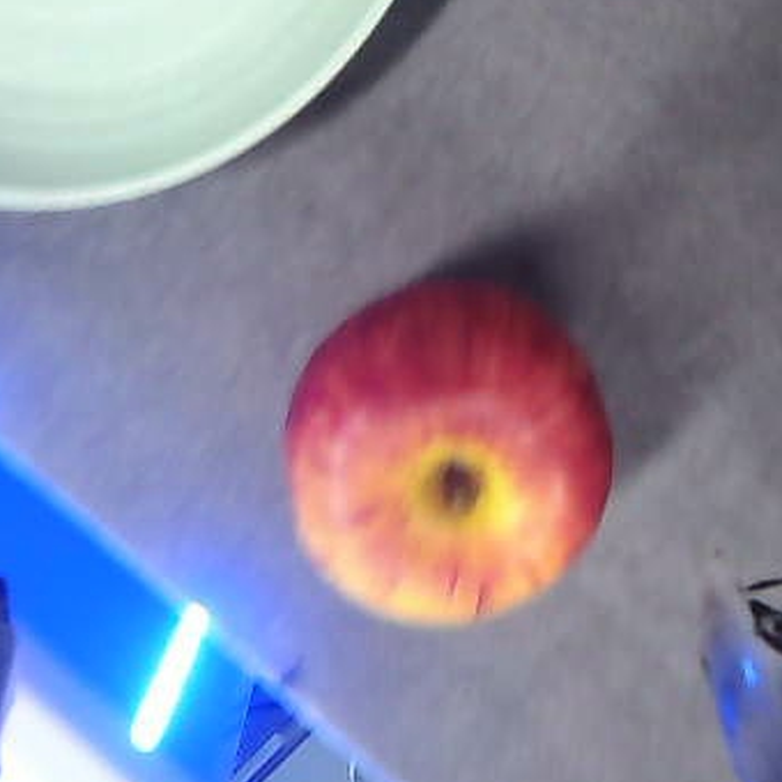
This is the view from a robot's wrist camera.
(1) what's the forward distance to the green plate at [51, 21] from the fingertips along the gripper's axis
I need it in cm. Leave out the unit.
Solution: 15.5
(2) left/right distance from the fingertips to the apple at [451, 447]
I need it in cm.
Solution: 1.8 right
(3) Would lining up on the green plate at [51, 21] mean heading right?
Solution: No.
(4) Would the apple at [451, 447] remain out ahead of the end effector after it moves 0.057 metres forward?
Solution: Yes.
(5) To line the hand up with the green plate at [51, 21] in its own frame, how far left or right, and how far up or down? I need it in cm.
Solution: 7.6 left, 6.9 up
